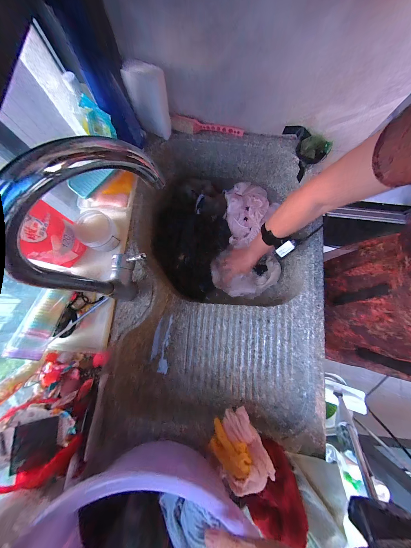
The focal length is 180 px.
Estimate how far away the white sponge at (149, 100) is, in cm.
45.3
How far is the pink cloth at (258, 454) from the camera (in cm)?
36.7
